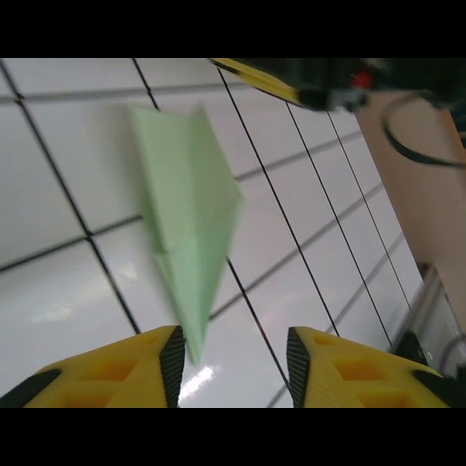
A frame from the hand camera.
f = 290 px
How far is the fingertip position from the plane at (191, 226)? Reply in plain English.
approx 16.5 centimeters

